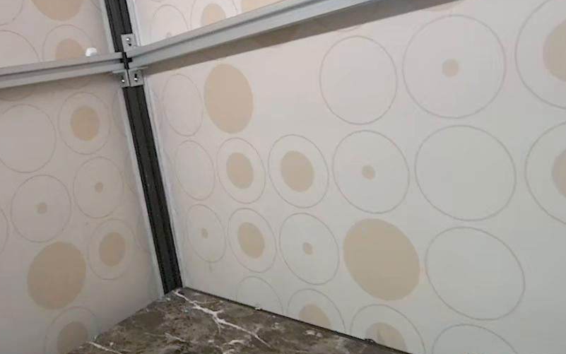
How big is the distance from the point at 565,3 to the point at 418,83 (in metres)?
0.149

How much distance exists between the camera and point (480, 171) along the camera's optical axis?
564 millimetres

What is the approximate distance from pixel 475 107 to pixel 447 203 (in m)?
0.111

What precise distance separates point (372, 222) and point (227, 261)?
29.8cm

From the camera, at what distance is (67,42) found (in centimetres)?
77.0

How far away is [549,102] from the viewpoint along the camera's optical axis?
50.7 cm

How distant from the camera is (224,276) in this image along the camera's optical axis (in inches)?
34.00

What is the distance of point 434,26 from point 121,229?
24.32 inches

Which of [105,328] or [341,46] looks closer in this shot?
[341,46]

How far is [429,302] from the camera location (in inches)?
25.25

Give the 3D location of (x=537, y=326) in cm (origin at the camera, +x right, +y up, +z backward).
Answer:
(26.5, -14.8, -57.4)

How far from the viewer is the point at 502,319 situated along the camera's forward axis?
0.595 meters

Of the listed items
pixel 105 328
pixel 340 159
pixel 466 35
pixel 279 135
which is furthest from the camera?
pixel 105 328

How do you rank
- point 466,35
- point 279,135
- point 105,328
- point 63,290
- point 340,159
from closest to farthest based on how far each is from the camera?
1. point 466,35
2. point 340,159
3. point 279,135
4. point 63,290
5. point 105,328

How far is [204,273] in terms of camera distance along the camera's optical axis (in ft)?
2.924

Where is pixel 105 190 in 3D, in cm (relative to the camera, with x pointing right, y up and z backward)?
(-33.1, -2.4, -83.7)

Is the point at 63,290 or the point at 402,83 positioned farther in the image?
the point at 63,290

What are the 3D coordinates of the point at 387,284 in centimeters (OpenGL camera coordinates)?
(13.1, -13.2, -67.1)

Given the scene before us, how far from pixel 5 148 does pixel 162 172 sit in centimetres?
29.4

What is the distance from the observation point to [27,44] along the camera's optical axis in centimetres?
71.3

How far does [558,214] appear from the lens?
53.4 centimetres

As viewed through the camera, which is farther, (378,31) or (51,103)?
(51,103)

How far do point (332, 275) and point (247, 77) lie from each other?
30.1 centimetres
